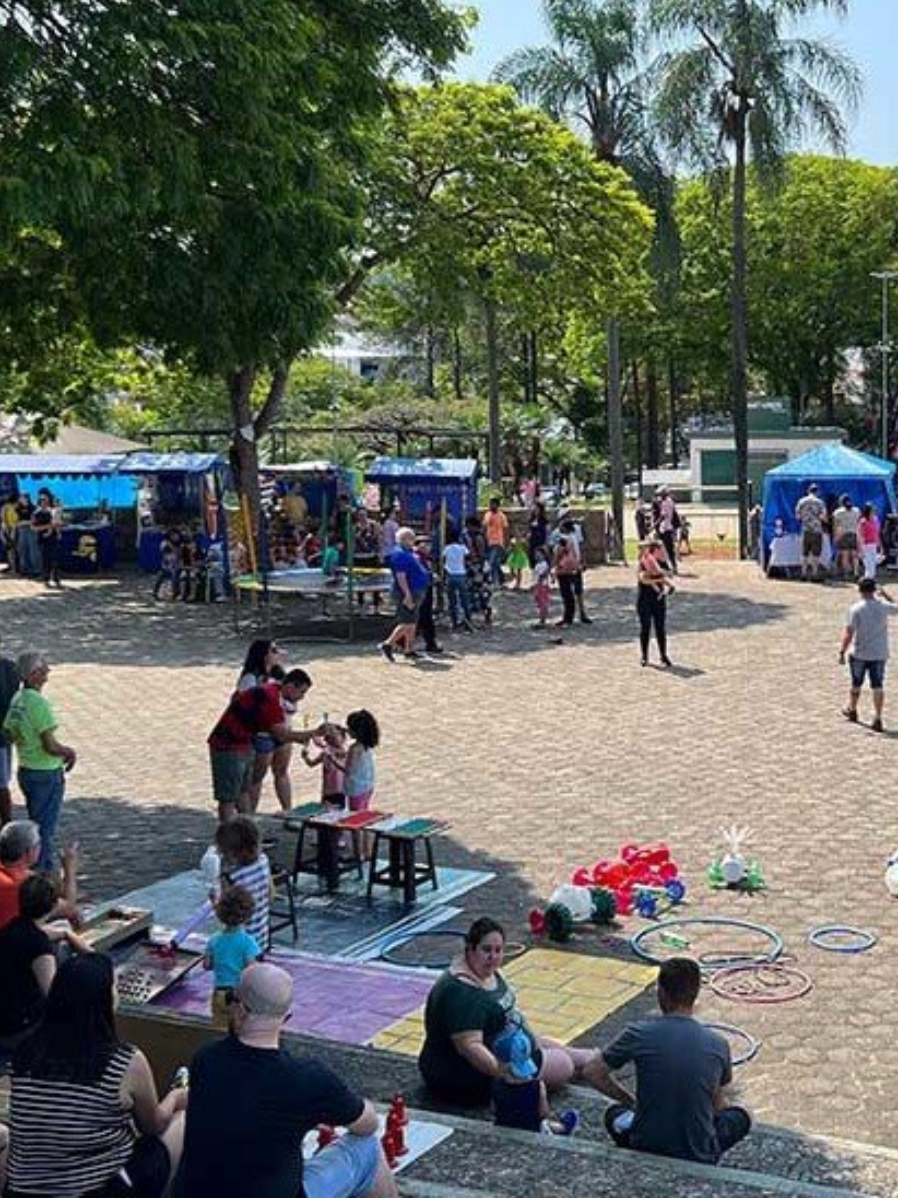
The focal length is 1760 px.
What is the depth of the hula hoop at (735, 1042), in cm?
873.4
